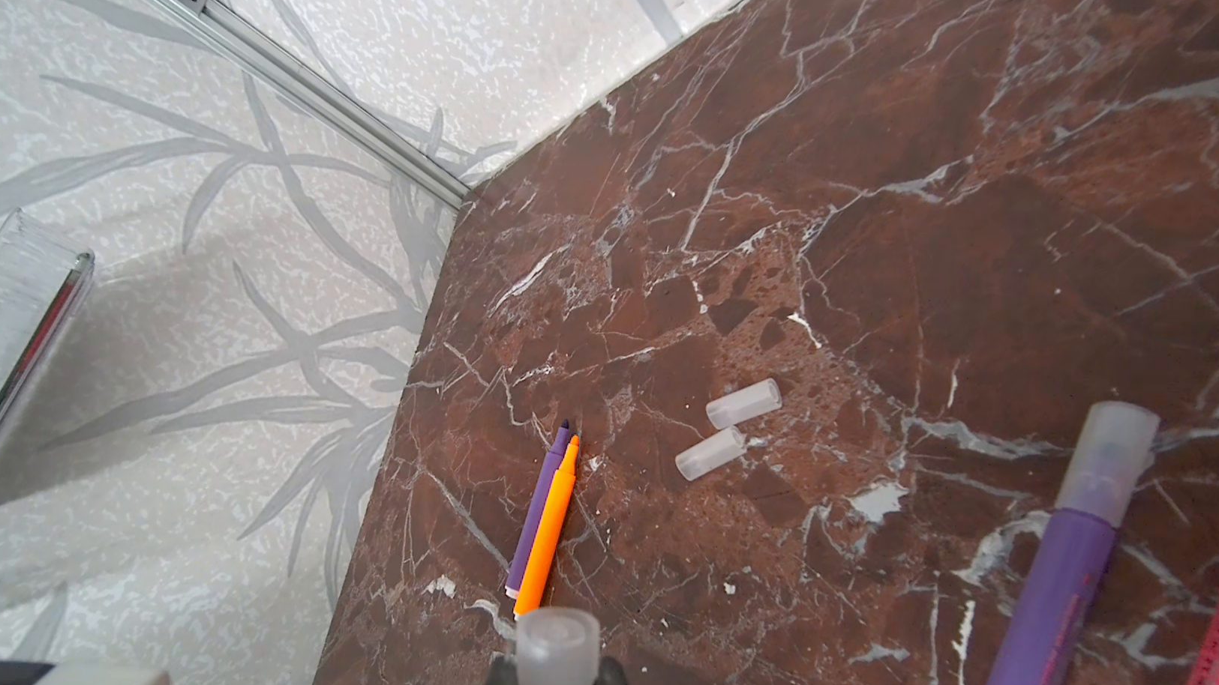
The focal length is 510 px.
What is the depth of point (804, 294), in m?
0.276
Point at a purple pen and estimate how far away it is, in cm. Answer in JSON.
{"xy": [564, 432], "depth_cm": 37.4}
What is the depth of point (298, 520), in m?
0.631
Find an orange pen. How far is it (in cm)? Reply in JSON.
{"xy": [544, 545], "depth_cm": 34.7}
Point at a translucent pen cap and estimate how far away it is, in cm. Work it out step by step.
Location: (1115, 441)
Edge pixels: (1091, 514), (1130, 404)
Size in the image = √((1130 - 1091)² + (514 - 404)²) = 117 px
Real size ≈ 3.6 cm
Distance = focal length × real size / size in the image = 510 × 3.6 / 117 = 15.7 cm
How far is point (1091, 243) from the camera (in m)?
0.194
